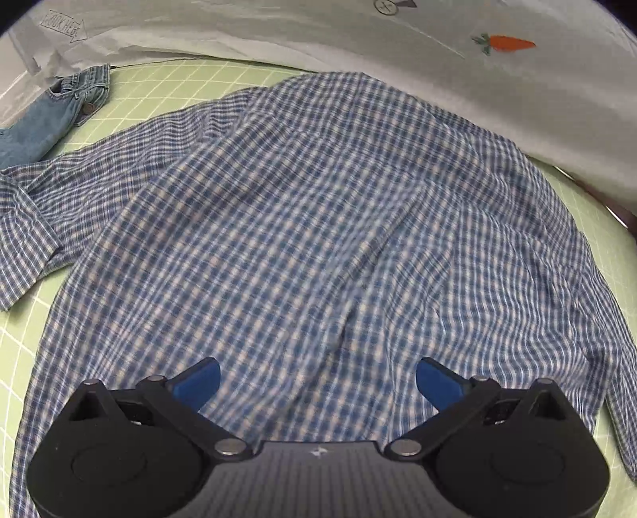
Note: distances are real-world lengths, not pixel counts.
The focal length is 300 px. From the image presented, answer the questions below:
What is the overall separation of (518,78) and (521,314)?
0.942ft

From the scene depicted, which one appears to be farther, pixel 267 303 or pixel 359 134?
pixel 359 134

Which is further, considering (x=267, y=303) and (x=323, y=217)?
(x=323, y=217)

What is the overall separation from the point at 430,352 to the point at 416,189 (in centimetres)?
13.9

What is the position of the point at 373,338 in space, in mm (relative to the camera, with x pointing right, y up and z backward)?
(36, -34, -197)

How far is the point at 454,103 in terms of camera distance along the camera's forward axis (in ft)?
1.033

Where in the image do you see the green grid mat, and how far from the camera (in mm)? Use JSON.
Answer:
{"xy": [167, 84], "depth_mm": 302}

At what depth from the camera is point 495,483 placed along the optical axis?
0.136 ft

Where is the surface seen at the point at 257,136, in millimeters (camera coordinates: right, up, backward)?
(-56, 136, -237)

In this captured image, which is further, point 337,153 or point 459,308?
point 337,153

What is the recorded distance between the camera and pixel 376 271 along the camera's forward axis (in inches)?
8.48

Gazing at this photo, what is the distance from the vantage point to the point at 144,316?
18.2cm

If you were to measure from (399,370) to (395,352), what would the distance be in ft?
0.043

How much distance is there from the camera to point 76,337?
179 mm

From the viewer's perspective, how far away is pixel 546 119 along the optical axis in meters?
0.265

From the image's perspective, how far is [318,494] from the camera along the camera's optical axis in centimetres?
4.6

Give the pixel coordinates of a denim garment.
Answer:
[52, 116]

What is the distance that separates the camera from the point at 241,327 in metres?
0.199

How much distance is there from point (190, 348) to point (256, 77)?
348 mm
